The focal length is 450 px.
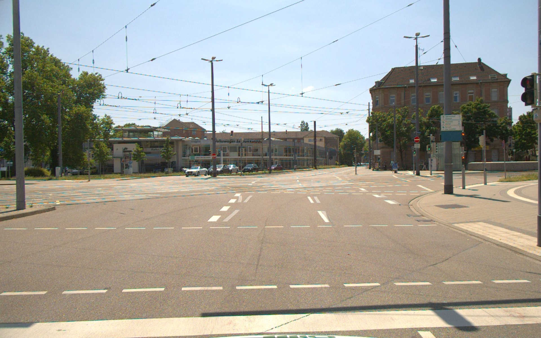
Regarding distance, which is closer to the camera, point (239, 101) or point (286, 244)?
point (286, 244)

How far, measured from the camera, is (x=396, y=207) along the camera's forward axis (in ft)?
55.3

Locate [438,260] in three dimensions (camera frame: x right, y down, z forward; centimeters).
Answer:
(269, 148, 747)

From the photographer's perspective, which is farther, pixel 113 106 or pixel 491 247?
pixel 113 106

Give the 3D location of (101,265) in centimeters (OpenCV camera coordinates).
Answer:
(-263, 144, 690)

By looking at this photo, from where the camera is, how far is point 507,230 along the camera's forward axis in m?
10.7

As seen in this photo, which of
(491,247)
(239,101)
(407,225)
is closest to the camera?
(491,247)

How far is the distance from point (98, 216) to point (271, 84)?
64672 mm

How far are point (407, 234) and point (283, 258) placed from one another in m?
4.11

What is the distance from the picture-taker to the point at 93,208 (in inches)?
633

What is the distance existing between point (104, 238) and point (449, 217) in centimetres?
972

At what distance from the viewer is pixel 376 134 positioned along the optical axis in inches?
2976

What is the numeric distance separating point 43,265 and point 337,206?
11802 mm

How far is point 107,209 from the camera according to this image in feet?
51.5

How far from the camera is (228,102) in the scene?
3069 cm

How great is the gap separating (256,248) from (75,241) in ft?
12.2

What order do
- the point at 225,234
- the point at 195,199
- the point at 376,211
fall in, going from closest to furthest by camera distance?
the point at 225,234, the point at 376,211, the point at 195,199

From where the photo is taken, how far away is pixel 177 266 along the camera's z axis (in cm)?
696

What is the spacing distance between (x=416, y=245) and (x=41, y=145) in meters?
67.0

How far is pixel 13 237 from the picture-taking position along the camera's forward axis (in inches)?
384

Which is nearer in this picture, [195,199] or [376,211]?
[376,211]

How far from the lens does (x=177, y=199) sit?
1992cm

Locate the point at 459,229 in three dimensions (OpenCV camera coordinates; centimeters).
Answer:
(459, 151, 1127)
